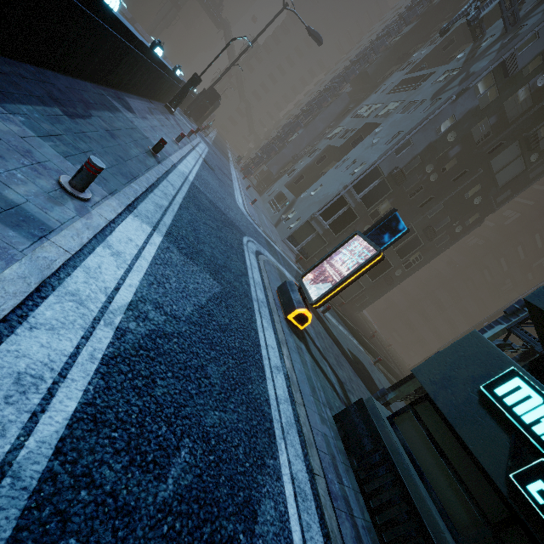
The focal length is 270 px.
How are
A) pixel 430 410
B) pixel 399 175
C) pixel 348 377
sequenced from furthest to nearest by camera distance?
pixel 399 175, pixel 348 377, pixel 430 410

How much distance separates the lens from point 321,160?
93.8 feet

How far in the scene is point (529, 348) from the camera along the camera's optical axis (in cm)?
977

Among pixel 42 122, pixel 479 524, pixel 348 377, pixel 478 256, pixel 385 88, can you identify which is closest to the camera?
pixel 479 524

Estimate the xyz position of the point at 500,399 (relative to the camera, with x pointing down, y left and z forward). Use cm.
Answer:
(205, -369, 439)

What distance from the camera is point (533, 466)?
3.73 metres

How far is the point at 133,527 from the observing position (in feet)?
6.61

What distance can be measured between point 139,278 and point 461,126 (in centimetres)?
2315

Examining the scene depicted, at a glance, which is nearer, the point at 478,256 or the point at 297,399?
the point at 297,399

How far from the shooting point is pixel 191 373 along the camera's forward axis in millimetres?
3570

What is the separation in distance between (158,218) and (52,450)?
4736mm

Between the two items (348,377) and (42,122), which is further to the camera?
(348,377)

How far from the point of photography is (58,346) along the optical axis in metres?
2.45

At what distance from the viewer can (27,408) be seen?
1987 mm

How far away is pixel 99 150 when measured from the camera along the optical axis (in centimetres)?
584

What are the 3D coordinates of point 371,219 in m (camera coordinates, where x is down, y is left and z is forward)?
(-4.35, -8.24, 22.62)

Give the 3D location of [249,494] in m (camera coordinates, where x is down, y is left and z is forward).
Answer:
(2.48, 0.25, 3.03)

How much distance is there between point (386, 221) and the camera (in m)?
11.6

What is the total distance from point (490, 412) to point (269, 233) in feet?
48.6

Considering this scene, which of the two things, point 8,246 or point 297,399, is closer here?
point 8,246

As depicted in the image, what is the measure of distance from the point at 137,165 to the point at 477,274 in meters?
55.0

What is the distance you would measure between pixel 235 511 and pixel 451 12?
43.5 m

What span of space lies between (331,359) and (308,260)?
43.1 ft
